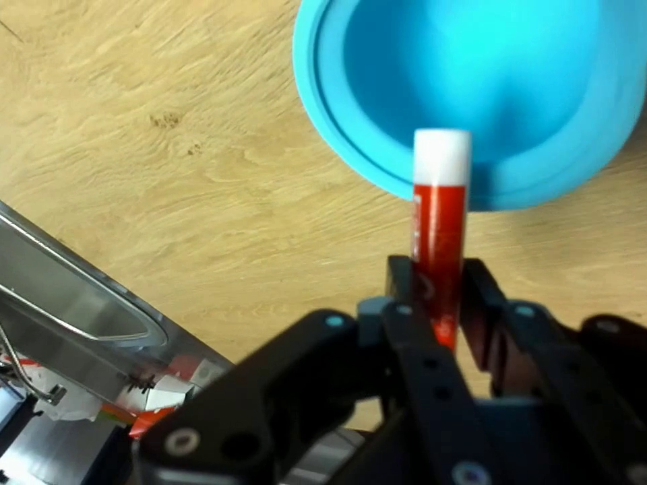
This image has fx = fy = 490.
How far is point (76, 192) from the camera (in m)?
0.443
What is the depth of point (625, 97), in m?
0.130
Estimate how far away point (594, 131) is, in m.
0.138
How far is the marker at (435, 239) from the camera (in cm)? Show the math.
True size ~ 1.6 cm
Edge pixels: (413, 239), (464, 240)
Size in the image = sqrt((464 - 413)**2 + (240 - 239)**2) = 51 px
Distance from the camera = focal length * true size / size in the image = 490 * 1.6 / 51 = 15.4 cm
